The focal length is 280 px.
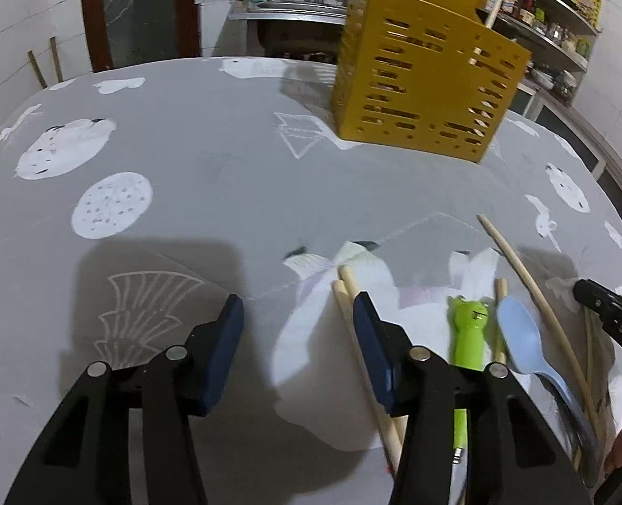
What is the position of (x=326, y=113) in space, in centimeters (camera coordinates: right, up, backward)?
(1.5, 12.6, -23.2)

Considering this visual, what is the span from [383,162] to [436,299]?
0.373ft

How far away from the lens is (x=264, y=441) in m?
0.093

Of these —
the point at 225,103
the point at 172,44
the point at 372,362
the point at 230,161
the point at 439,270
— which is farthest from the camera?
the point at 172,44

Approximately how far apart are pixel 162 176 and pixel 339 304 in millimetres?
139

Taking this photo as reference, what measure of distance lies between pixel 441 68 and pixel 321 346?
0.205m

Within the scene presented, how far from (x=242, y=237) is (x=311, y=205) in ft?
0.152

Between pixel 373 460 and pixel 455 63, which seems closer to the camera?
pixel 373 460

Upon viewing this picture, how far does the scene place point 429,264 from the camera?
0.154m

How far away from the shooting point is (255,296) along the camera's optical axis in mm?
130

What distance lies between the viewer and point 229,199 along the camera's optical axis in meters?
0.160

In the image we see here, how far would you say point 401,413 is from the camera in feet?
0.209

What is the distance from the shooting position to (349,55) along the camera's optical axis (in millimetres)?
176

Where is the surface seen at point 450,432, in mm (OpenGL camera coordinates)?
(31, -41, -47)

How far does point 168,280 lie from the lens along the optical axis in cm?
12.6

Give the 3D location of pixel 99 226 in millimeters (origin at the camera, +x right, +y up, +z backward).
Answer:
(-129, 14, -134)

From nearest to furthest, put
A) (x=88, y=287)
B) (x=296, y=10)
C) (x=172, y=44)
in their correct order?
(x=88, y=287) → (x=296, y=10) → (x=172, y=44)

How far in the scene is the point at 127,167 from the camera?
164mm

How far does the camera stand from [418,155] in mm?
217

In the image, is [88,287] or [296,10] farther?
[296,10]

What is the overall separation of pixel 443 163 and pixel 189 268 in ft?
0.706

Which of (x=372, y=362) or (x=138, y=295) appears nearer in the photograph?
(x=372, y=362)
